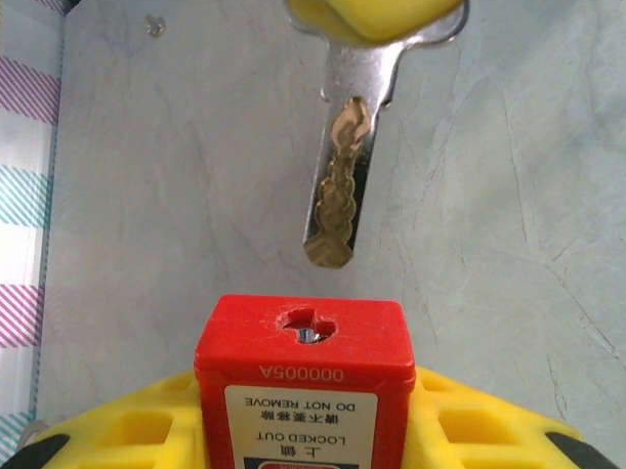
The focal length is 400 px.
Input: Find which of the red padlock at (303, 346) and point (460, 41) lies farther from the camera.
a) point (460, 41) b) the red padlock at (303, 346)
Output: a) point (460, 41)
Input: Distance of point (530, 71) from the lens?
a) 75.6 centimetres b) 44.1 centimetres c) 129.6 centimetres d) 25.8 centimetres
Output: d) 25.8 centimetres
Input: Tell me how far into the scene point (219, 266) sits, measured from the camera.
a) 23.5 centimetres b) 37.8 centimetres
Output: b) 37.8 centimetres
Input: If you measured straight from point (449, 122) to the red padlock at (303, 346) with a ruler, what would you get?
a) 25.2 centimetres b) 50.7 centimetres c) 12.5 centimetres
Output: a) 25.2 centimetres
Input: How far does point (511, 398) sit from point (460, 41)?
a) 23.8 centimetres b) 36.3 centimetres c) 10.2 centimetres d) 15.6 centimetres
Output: a) 23.8 centimetres
